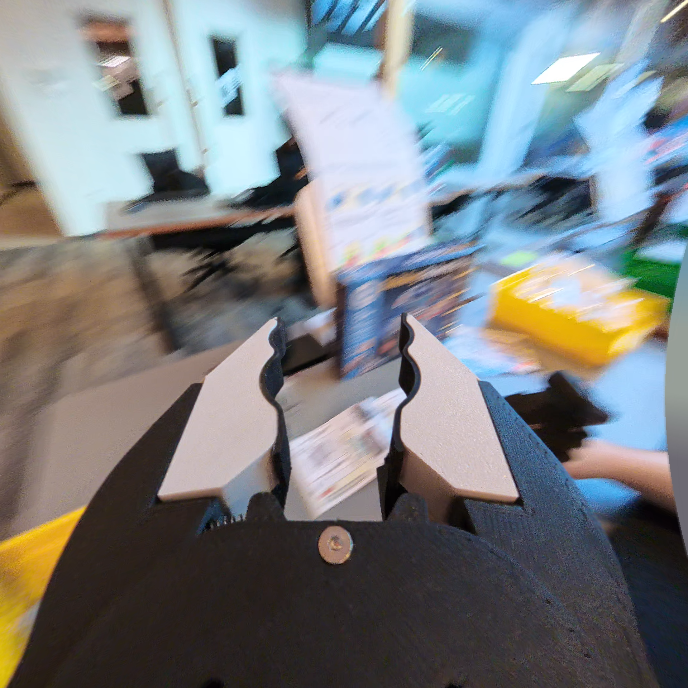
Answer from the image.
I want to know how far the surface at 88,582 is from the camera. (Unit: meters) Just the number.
0.05

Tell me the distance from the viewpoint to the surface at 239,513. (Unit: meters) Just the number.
0.07

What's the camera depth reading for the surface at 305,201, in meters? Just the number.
0.50

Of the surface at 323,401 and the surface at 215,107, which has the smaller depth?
surface at 323,401

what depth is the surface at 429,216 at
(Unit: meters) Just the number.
2.42

